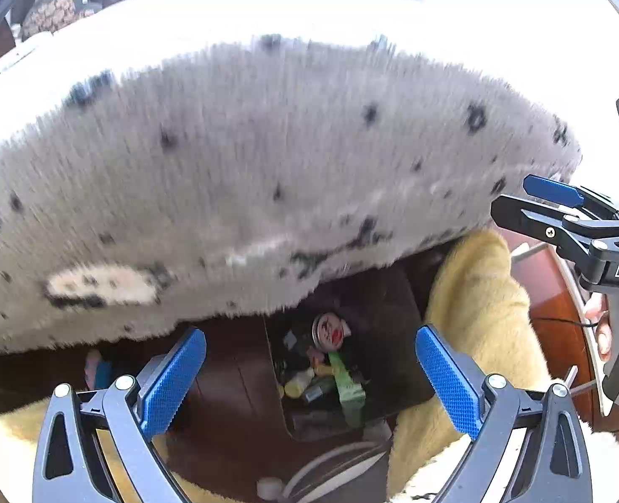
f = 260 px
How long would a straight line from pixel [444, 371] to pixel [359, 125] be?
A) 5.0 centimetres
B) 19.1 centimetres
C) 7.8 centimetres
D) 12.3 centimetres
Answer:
D) 12.3 centimetres
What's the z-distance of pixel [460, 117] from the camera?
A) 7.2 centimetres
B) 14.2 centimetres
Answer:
B) 14.2 centimetres
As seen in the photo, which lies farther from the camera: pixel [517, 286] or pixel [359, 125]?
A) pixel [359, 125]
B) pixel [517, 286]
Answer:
B) pixel [517, 286]
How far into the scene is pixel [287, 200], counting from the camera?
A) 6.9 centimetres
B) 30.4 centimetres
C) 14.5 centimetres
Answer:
C) 14.5 centimetres
